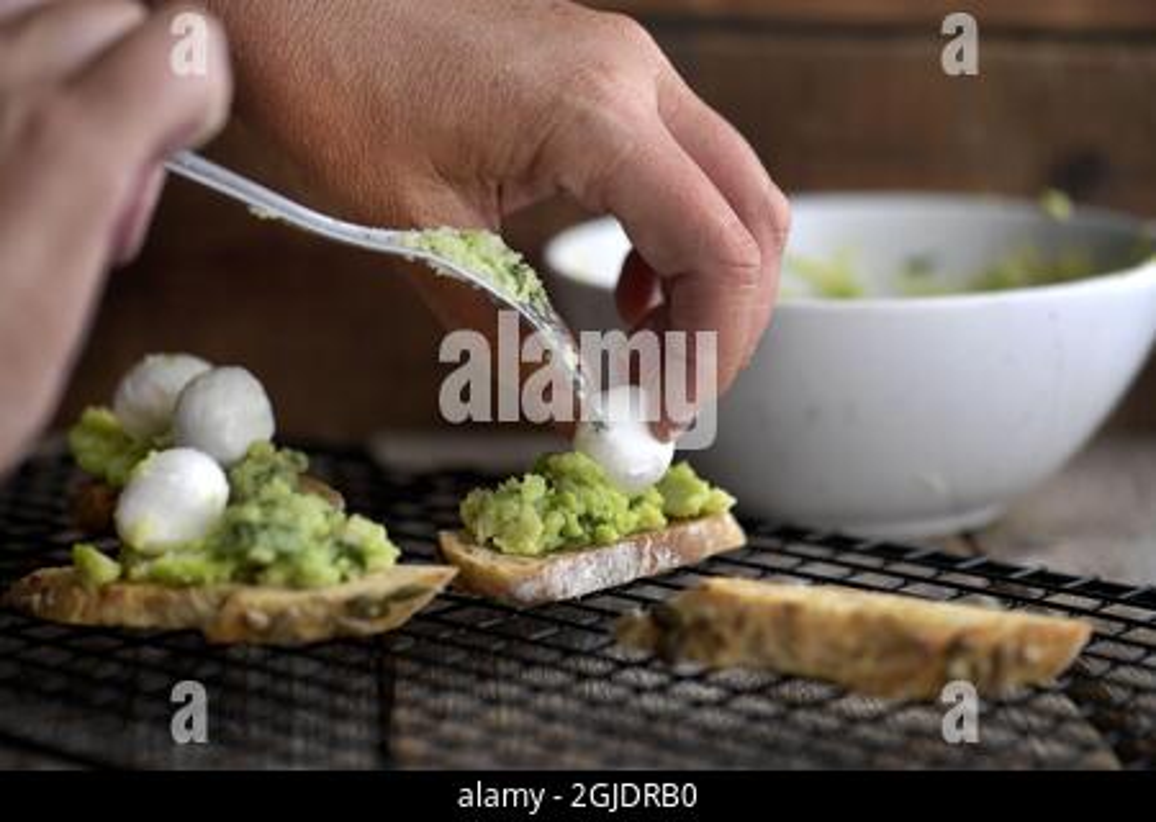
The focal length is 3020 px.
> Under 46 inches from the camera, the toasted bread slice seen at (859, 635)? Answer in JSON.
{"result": true}
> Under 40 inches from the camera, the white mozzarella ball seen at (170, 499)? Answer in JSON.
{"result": true}
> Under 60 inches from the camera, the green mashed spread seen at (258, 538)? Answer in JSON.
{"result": true}
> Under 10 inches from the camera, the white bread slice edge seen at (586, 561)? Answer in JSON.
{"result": false}
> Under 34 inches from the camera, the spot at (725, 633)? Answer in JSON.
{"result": true}
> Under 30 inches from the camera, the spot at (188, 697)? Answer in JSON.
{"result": true}
